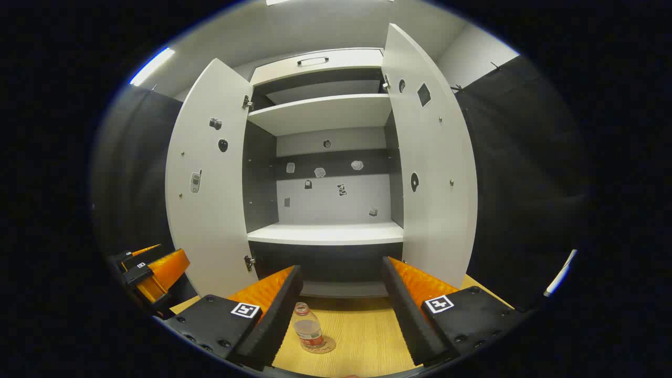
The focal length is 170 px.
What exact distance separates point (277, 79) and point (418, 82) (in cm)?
45.2

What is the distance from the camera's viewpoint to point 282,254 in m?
0.649

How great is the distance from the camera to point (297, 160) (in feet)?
2.163

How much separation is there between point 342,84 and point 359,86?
65 millimetres

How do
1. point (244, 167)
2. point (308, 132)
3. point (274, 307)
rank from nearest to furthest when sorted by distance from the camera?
point (274, 307)
point (244, 167)
point (308, 132)

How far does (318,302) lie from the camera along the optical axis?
502mm

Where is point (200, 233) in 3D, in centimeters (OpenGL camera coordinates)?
(-28.1, -9.4, -25.2)

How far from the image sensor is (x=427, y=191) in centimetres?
24.9

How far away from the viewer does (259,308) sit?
6.4 centimetres

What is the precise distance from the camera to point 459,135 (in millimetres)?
141

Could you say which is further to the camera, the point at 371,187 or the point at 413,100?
the point at 371,187

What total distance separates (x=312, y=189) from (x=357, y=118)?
1.152 ft

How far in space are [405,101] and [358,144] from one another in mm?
357

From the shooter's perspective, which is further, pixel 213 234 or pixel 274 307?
pixel 213 234

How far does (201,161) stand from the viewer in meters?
0.262

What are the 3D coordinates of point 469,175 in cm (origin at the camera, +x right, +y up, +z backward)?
(14.4, 2.3, -14.0)

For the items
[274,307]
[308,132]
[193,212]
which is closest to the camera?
[274,307]

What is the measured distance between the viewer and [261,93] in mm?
466

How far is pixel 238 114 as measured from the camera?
1.223ft

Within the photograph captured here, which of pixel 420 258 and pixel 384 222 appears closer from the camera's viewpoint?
pixel 420 258

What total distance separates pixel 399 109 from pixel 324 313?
2.379 ft

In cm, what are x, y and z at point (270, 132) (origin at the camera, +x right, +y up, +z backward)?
(-26.3, 27.4, -58.3)

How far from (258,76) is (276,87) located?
0.090 meters
